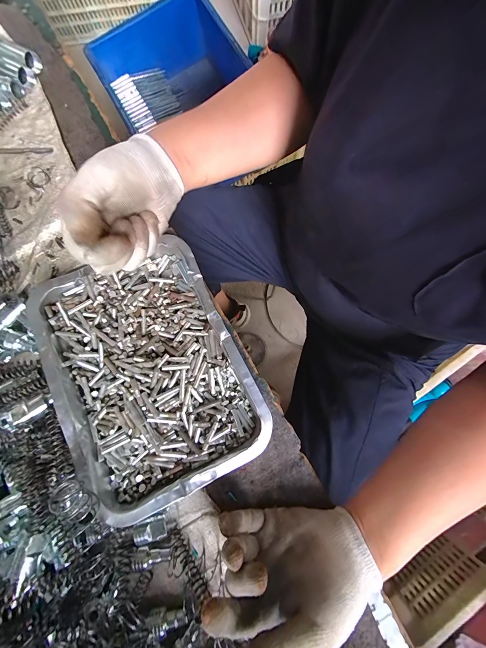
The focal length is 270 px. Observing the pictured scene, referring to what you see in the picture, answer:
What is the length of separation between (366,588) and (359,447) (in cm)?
16.9

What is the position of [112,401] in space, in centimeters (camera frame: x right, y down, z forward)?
(-13.0, 7.7, 26.6)

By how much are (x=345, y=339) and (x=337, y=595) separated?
0.982 ft

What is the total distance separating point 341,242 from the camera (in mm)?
250

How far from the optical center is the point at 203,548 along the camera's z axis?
0.875 ft

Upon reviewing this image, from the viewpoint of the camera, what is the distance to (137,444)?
26.6cm

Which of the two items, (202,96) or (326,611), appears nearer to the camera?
(326,611)

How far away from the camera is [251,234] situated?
0.481 m

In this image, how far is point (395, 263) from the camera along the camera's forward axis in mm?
218

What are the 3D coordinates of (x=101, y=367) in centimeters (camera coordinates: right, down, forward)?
(-14.5, 4.5, 27.4)

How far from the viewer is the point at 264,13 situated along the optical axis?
40.04 inches

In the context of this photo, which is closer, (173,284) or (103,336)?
(103,336)

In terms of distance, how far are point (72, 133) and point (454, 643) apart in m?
0.998

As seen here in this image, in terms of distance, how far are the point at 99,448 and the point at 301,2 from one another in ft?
1.473

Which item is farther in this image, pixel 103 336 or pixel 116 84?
pixel 116 84

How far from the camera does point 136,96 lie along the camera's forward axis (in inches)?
26.09

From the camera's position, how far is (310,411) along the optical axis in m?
0.410

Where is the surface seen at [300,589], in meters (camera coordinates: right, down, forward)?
(0.046, 0.211, 0.212)

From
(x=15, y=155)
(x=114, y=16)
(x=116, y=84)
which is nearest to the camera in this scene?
(x=15, y=155)

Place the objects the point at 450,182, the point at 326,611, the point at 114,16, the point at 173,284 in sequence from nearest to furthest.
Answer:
the point at 450,182 < the point at 326,611 < the point at 173,284 < the point at 114,16

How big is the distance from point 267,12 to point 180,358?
143.4 cm

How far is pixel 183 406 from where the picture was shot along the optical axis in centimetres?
26.5

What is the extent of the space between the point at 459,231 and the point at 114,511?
35.1cm
